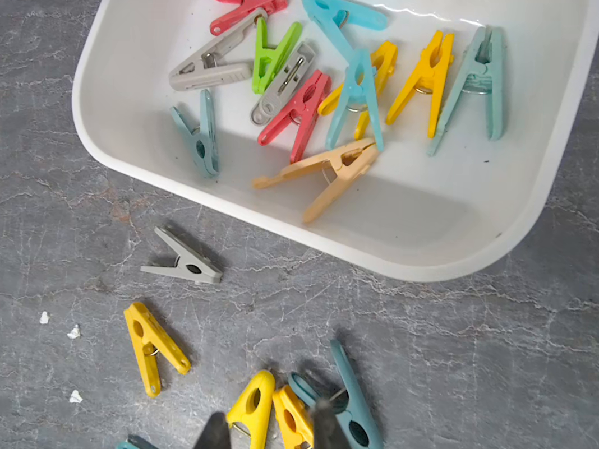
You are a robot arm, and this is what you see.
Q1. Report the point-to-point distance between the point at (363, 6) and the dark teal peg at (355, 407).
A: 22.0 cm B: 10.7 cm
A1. A: 22.0 cm

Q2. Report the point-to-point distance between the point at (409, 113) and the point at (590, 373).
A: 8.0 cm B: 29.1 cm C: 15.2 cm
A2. C: 15.2 cm

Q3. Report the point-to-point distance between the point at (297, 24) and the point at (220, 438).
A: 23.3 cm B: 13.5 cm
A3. A: 23.3 cm

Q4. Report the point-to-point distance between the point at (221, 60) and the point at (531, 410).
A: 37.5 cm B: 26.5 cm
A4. B: 26.5 cm

